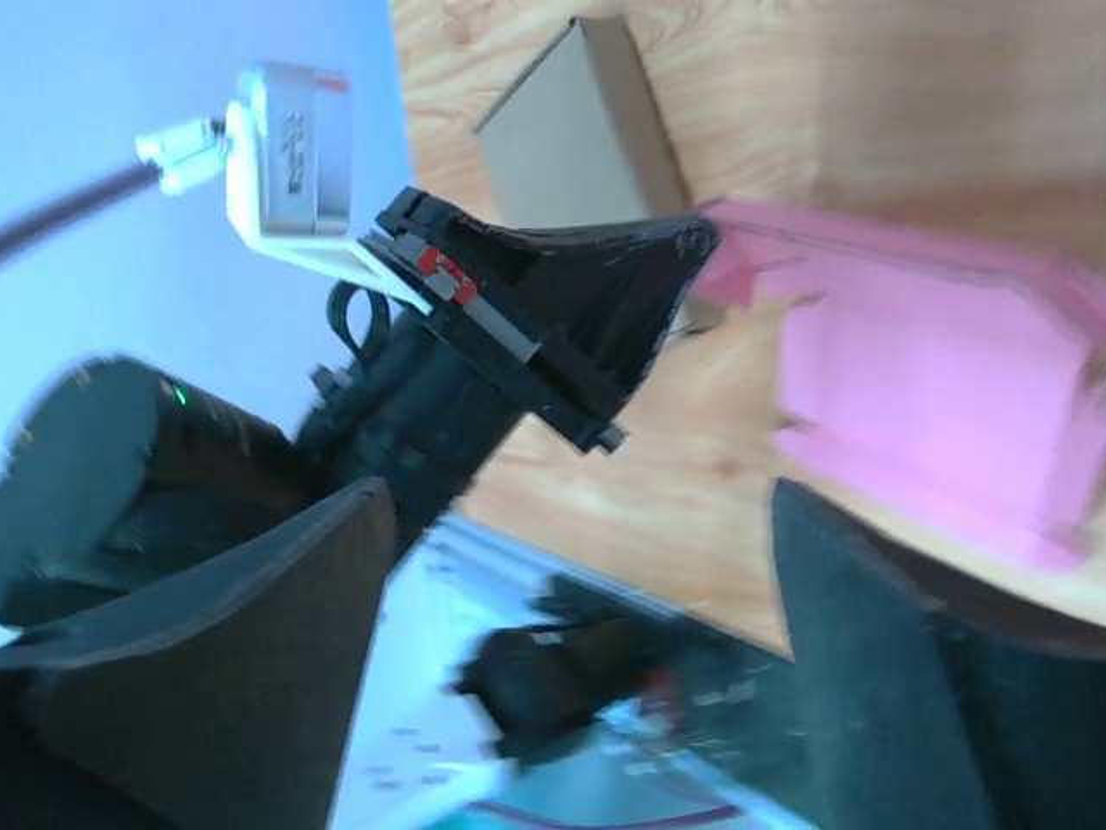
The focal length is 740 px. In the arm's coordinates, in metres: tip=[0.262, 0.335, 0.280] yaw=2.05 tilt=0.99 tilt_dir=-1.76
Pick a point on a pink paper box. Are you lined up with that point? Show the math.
Pink paper box: at (972, 353)
Going straight down, the gripper lands at: (1041, 322)
Error right in the picture: about -0.027 m
Error up in the picture: about -0.020 m
Picture right, in the arm's axes = (cos(yaw), sin(yaw)) = (cos(2.05), sin(2.05)) = (-0.461, 0.887)
Picture up, in the arm's axes = (-sin(yaw), cos(yaw)) = (-0.887, -0.461)
Move = error right * picture right + error up * picture up = -0.027 * (-0.461, 0.887) + (-0.020) * (-0.887, -0.461) = (0.030, -0.015) m
Goal = tip + move = (0.262, 0.335) + (0.030, -0.015) = (0.292, 0.320) m
Distance to move = sqrt(0.030^2 + (-0.015)^2) = 0.034 m
Lined up (within 0.02 m)? 0.034 >= 0.02, so no
